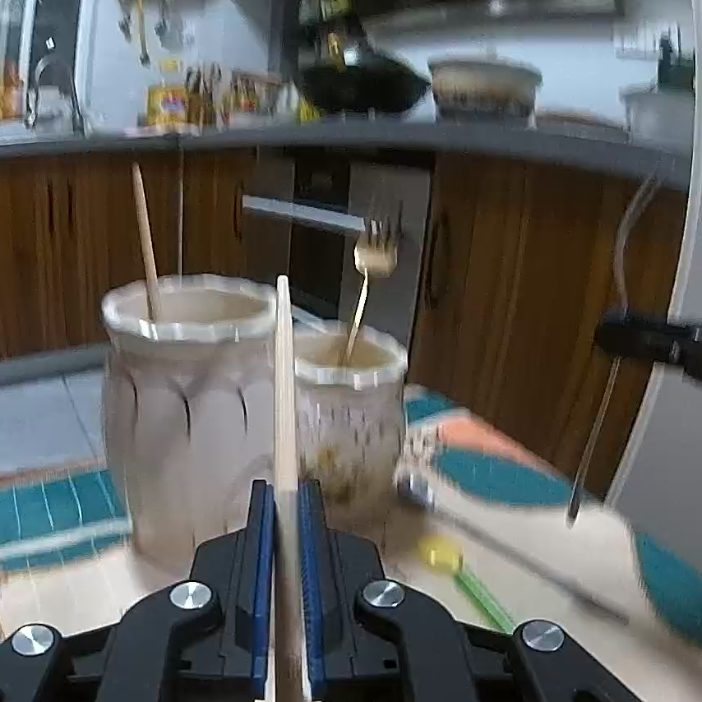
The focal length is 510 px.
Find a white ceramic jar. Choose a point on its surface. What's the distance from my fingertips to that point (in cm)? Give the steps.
Where the fingertips would meet: pixel (280, 507), depth ~ 13.1 cm
White ceramic jar: pixel (189, 383), depth ~ 19.9 cm
Forward = object depth - fingertip depth = 19.9 - 13.1 = 6.8 cm
Right of the fingertips ~ -3.6 cm
Down from the fingertips ~ -3.2 cm
Total distance = sqrt(forward**2 + right**2 + down**2) = sqrt(6.8**2 + (-3.6)**2 + (-3.2)**2) = 8.3 cm
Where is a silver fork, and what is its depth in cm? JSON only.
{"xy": [376, 246], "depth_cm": 32.8}
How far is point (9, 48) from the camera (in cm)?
156.0
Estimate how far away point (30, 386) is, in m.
1.524
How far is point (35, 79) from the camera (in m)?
1.610
